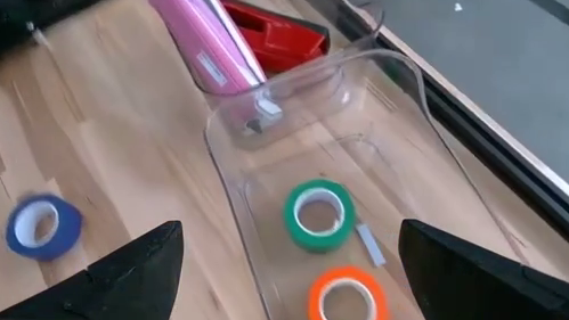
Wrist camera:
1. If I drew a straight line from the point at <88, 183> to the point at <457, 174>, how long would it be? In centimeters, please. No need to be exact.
37 cm
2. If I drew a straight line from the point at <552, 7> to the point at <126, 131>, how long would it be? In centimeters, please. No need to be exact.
186 cm
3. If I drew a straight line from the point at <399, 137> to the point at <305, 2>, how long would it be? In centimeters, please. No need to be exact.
21 cm
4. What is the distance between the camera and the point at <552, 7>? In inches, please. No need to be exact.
63 in
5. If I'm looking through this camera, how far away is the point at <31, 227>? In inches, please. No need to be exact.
14 in
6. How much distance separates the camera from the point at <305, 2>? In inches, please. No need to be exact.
18 in
